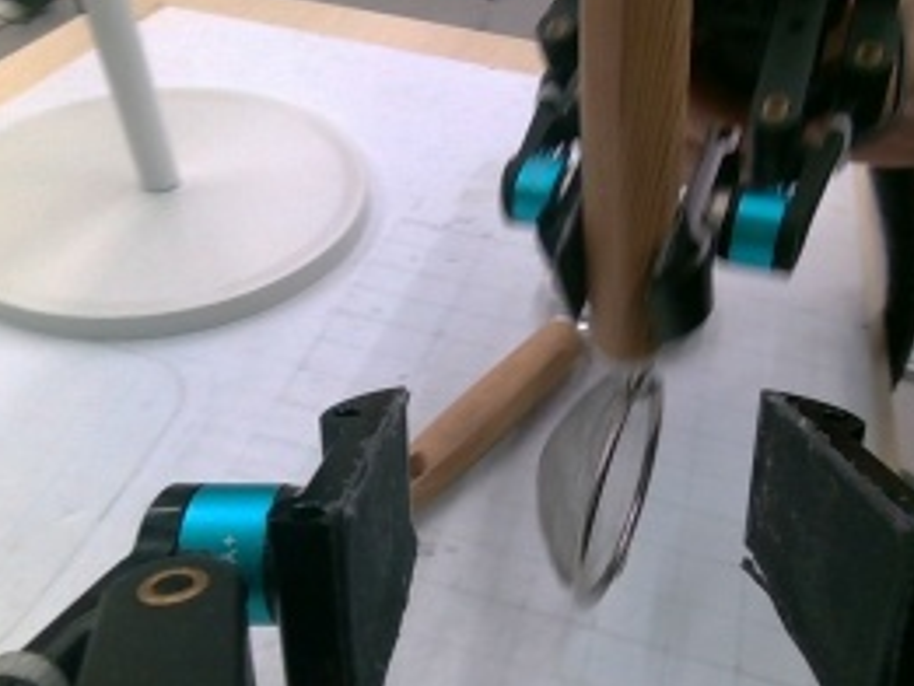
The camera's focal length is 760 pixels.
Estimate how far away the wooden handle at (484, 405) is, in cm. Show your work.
True size ~ 2.2 cm
Endpoints: (469, 388), (506, 430)
Size in pixels = sqrt((506 - 469)**2 + (430 - 388)**2) = 56 px
Distance from the camera = focal length * true size / size in pixels = 760 * 2.2 / 56 = 29.9 cm
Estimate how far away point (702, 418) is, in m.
0.317
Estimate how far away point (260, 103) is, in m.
0.441
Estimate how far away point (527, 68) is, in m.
0.539
